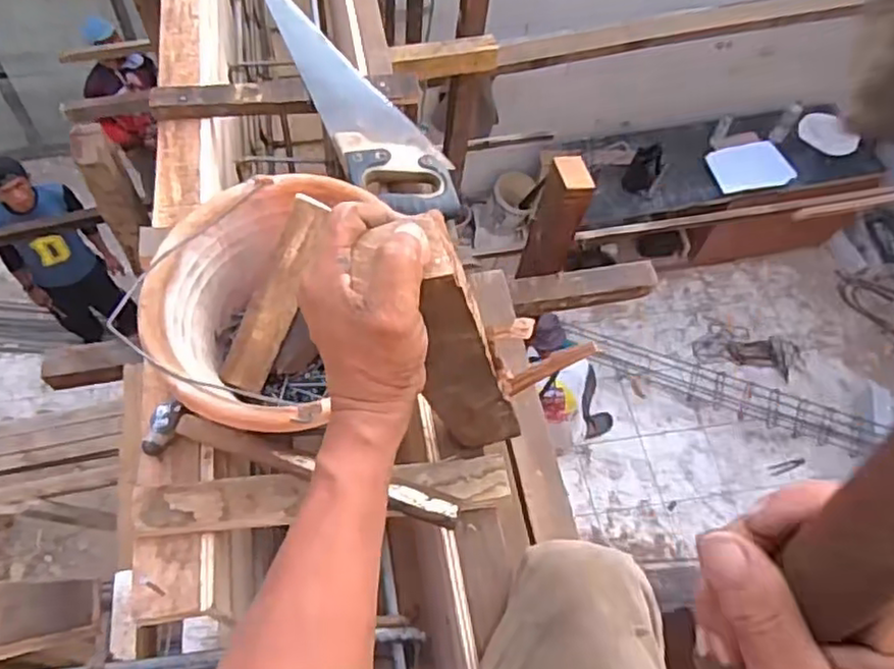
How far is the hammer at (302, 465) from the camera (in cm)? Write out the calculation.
Opposite edges: (148, 427), (456, 503)
True size parallel to the image plane ≈ 28.5 cm
Apparent size = sqrt((456 - 148)^2 + (503 - 427)^2) = 317 px
Focal length ≈ 680 px
Depth = focal length * true size / apparent size = 680 * 28.5 / 317 = 61.1 cm
